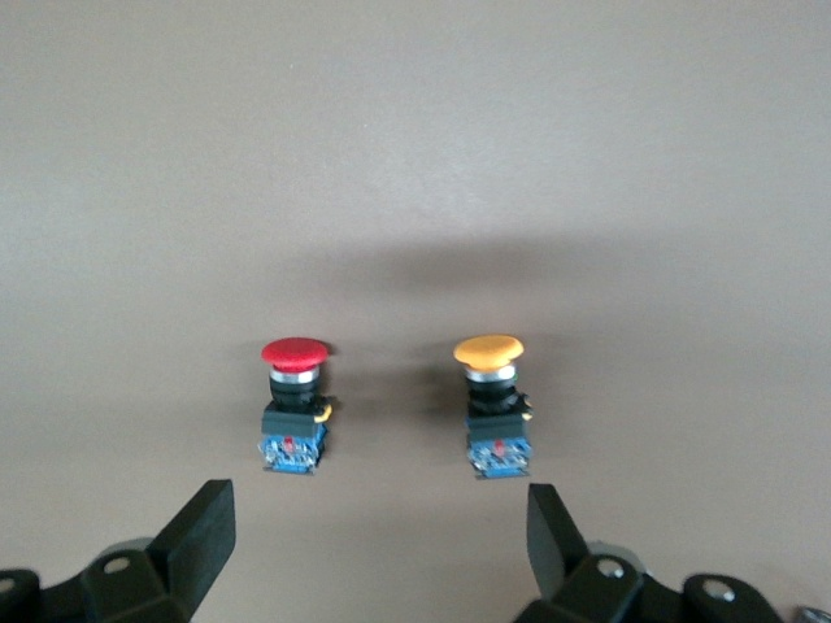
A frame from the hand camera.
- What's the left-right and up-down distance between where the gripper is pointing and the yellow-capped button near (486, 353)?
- The alignment correction needed for the yellow-capped button near (486, 353) in the end effector's frame is 2.0 inches right and 0.9 inches up.
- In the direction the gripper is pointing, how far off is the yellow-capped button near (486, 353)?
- The remaining forward travel before the fingers are even with the yellow-capped button near (486, 353) is 4.9 inches.
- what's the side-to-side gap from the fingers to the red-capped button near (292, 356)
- The left/right gap between the gripper fingers and the red-capped button near (292, 356) measures 2.4 inches left.
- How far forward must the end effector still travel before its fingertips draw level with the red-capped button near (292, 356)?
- The red-capped button near (292, 356) lies ahead of the gripper tips, along the gripper axis, by 5.2 inches.
